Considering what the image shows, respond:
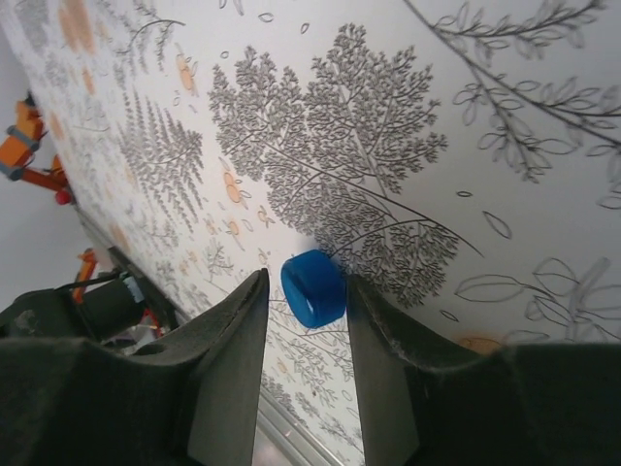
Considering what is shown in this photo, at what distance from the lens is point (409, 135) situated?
10.5 centimetres

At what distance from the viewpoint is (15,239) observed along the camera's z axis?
0.643 m

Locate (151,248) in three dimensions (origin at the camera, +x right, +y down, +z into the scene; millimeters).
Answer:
(-159, 16, 376)

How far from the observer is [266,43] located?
0.133 metres

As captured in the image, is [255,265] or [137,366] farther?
[255,265]

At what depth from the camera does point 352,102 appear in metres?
0.115

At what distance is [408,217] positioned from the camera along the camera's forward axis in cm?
11.7

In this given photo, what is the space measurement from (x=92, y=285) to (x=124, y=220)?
137mm

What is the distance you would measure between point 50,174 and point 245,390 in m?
0.714

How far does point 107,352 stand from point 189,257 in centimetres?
26.9

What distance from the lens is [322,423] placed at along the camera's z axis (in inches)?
9.08

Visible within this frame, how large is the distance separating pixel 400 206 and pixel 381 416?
0.204 feet

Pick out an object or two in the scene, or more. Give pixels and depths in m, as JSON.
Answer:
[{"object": "blue cap", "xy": [312, 287], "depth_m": 0.146}]

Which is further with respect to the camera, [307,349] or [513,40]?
[307,349]

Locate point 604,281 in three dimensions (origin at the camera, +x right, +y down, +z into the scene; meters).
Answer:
(0.064, 0.011, 0.083)

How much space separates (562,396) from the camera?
3.2 centimetres

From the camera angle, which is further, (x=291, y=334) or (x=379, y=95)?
(x=291, y=334)

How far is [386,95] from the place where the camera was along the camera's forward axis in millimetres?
105
